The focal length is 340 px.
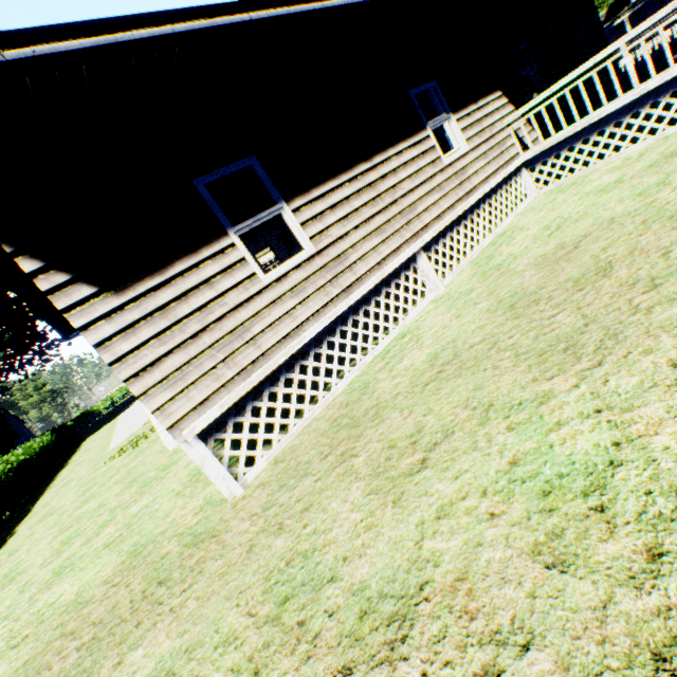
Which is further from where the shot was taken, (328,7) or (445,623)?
(328,7)

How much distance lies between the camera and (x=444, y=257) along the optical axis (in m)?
9.08

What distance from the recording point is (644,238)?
153 inches

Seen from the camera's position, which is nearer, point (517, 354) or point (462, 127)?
point (517, 354)

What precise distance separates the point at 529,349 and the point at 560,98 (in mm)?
11475

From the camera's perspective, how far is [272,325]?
15.5 ft

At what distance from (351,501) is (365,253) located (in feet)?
13.2

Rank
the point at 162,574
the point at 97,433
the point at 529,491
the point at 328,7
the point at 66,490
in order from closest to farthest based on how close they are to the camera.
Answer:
1. the point at 529,491
2. the point at 162,574
3. the point at 328,7
4. the point at 66,490
5. the point at 97,433

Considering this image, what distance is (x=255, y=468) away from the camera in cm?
446

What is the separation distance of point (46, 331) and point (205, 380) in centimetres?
3449

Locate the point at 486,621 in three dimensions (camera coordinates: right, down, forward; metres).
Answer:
(0.72, 1.38, 1.65)

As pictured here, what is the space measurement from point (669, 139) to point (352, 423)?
830 centimetres

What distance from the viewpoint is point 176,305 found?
412 cm

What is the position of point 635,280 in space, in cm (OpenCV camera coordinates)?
(290, -56, 331)

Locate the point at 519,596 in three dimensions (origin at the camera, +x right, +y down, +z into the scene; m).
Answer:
(0.89, 1.26, 1.66)

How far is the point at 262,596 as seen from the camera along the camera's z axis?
2.62m

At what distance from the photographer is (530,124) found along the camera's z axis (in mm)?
9289

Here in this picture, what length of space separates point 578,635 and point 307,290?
4416 mm

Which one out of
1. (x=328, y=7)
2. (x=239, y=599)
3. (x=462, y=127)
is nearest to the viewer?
(x=239, y=599)

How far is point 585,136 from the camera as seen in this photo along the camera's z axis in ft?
25.3

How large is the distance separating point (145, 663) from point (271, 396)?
188 inches

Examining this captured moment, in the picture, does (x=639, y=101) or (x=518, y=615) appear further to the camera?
(x=639, y=101)

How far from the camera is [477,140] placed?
788 centimetres
